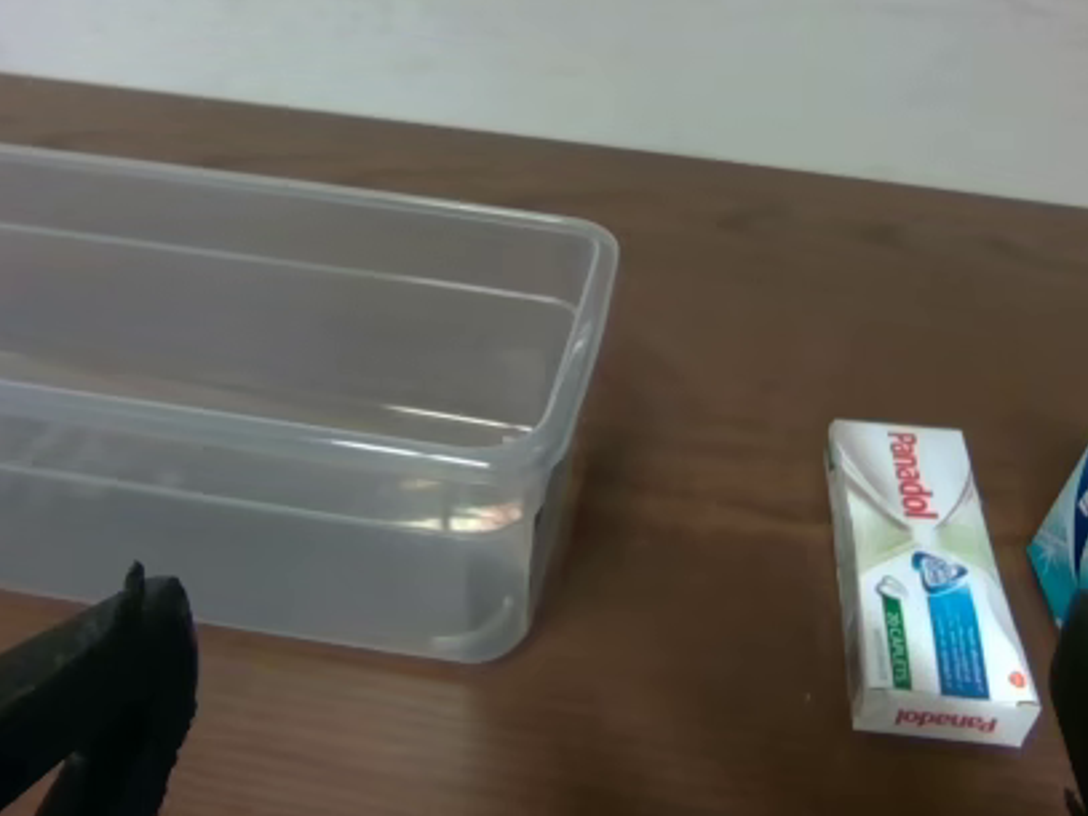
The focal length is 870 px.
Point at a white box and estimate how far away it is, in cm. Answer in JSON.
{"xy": [942, 686], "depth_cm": 25.3}
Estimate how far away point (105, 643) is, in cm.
7.9
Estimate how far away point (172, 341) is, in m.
0.363
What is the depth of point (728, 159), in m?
0.612
